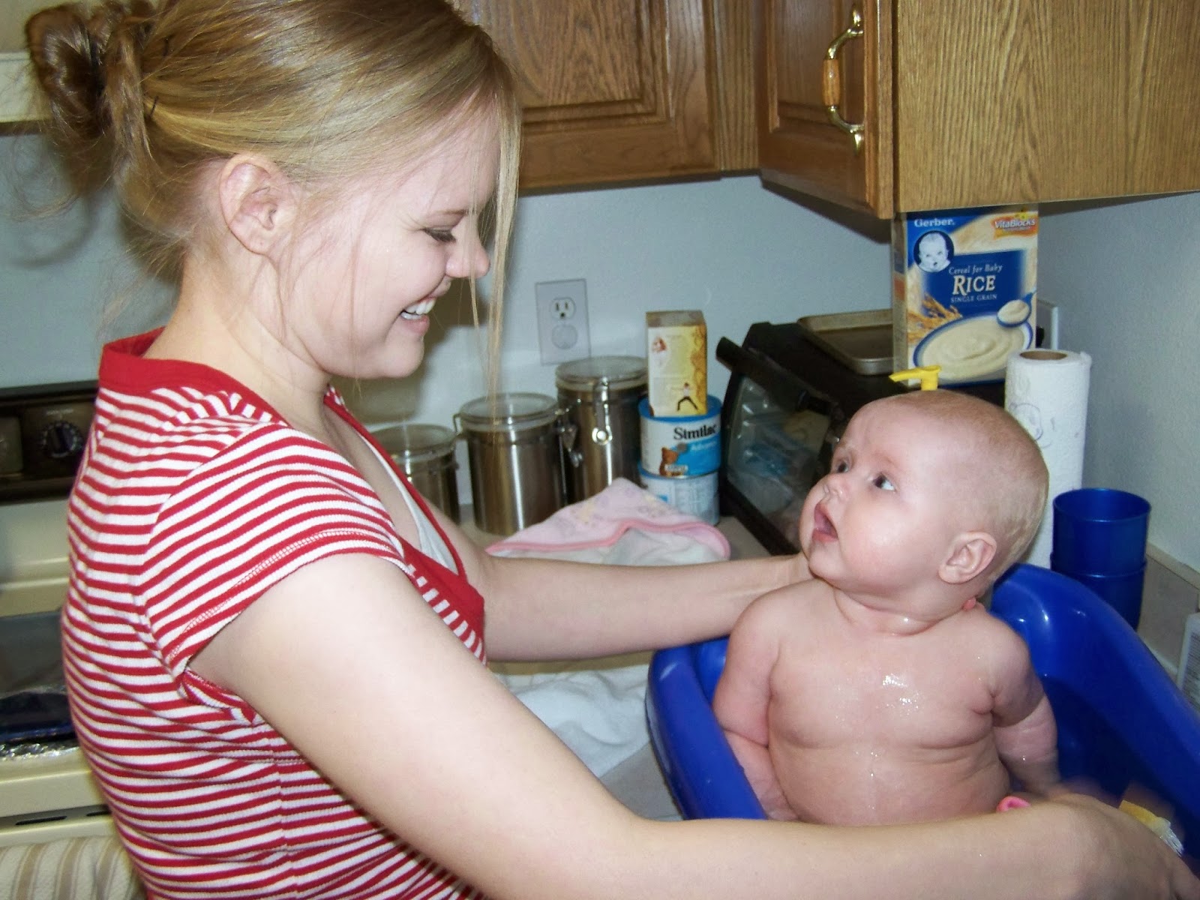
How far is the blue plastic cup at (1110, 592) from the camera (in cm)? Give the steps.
Endpoints: (1054, 569), (1137, 629)
Actual size: about 10.7 cm
Size in the image = sqrt((1137 - 1054)^2 + (629 - 569)^2) = 102 px
Focal length: about 1100 px
Distance from the camera = focal length * actual size / size in the image = 1100 * 10.7 / 102 = 115.4 cm
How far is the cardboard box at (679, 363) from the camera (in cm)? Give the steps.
Endpoints: (677, 310), (680, 416)
Actual size: about 14.9 cm
Size in the image = sqrt((680 - 677)^2 + (416 - 310)^2) = 106 px
Distance from the camera = focal length * actual size / size in the image = 1100 * 14.9 / 106 = 154.6 cm
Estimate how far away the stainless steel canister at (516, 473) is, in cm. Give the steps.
Endpoints: (507, 392), (507, 536)
Actual size: about 21.5 cm
Size in the image = 536 - 392 = 144 px
Distance from the camera = focal length * actual size / size in the image = 1100 * 21.5 / 144 = 164.2 cm
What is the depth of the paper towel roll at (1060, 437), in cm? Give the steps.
Endpoints: (1050, 349), (1037, 566)
Actual size: about 22.7 cm
Size in the image = sqrt((1050 - 1037)^2 + (566 - 349)^2) = 217 px
Distance from the camera = focal length * actual size / size in the image = 1100 * 22.7 / 217 = 115.1 cm
